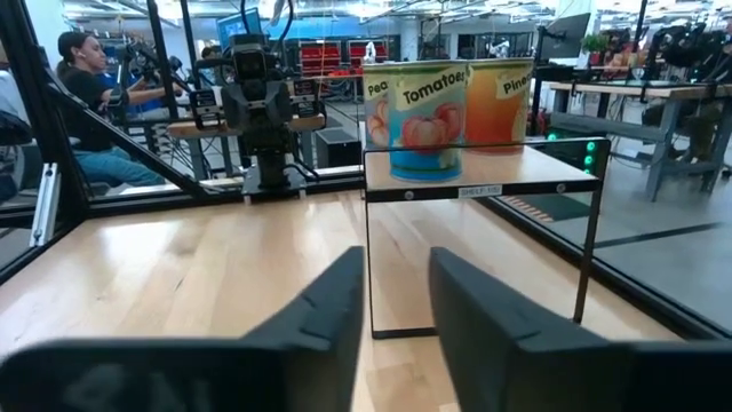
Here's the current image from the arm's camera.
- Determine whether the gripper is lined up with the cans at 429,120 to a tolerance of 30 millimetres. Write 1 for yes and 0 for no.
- 0
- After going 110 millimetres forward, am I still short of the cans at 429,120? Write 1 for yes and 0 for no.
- 1
